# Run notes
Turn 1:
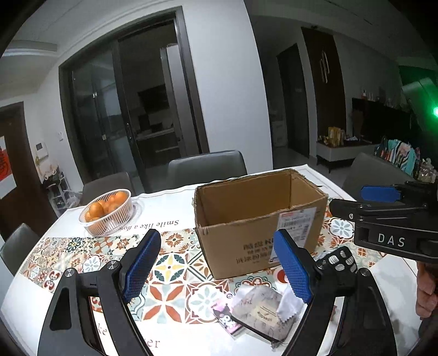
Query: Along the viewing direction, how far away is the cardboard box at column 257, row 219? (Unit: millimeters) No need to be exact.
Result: 241 millimeters
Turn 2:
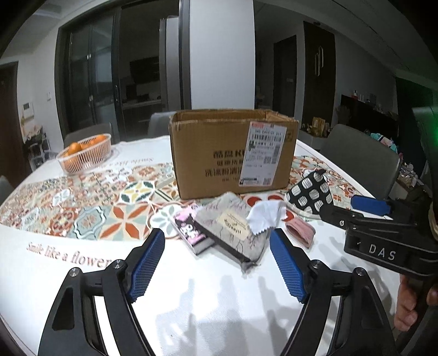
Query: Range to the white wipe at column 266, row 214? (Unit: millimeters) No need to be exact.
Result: 239 millimeters
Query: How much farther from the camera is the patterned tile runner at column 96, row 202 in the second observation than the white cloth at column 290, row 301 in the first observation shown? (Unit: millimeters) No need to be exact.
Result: 115 millimeters
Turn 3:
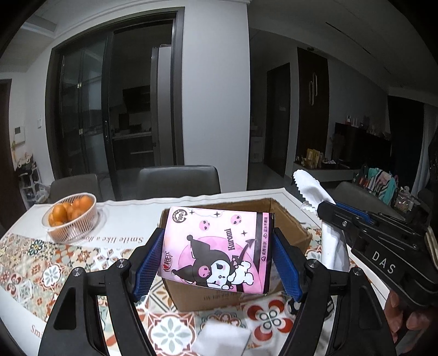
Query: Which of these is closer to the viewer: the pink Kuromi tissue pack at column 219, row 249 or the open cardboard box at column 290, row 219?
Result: the pink Kuromi tissue pack
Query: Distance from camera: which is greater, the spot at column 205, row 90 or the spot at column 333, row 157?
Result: the spot at column 333, row 157
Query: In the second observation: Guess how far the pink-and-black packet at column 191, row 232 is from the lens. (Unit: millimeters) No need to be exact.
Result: 221 millimeters
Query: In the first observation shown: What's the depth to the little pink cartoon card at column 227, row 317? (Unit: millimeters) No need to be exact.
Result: 208 millimeters
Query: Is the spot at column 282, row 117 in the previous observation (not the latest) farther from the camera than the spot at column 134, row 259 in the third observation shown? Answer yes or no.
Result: yes
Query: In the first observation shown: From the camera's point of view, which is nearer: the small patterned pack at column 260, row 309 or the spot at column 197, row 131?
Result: the small patterned pack at column 260, row 309
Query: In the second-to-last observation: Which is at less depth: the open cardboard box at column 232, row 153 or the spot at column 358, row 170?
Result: the open cardboard box at column 232, row 153
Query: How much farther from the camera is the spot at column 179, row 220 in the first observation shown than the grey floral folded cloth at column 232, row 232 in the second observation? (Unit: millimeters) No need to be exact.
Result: 309 millimeters
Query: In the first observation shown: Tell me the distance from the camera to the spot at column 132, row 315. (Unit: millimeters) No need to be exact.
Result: 236 millimeters
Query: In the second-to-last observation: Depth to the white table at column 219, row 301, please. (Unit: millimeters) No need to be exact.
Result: 163 millimeters
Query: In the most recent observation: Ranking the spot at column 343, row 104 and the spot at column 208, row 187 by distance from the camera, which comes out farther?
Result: the spot at column 343, row 104
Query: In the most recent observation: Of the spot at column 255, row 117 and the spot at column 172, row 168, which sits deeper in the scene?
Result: the spot at column 255, row 117
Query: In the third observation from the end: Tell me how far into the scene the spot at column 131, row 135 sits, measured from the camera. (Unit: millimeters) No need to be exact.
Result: 1469 millimeters
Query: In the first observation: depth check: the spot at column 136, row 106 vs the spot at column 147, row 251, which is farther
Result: the spot at column 136, row 106
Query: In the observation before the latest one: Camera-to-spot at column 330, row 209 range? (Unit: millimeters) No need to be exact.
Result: 132 millimeters
